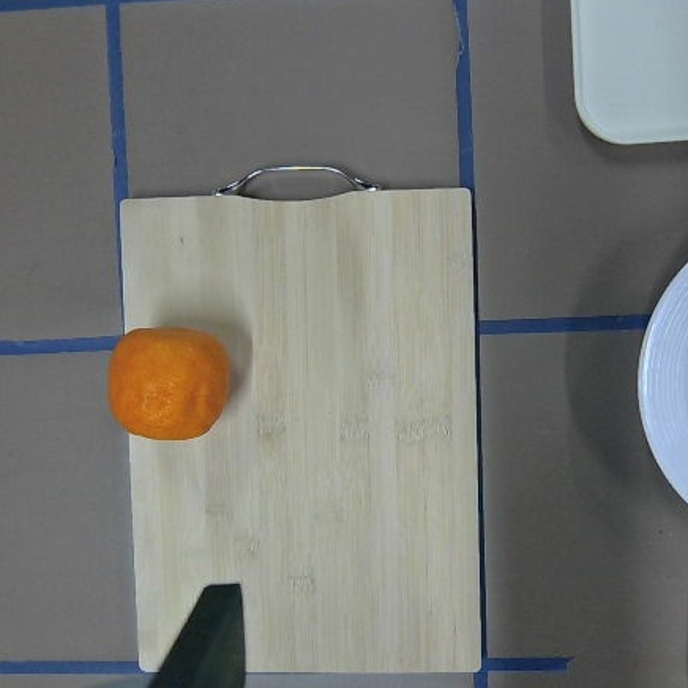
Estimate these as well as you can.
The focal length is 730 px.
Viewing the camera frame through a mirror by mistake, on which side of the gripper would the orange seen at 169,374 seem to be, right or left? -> Right
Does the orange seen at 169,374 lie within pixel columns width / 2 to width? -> No
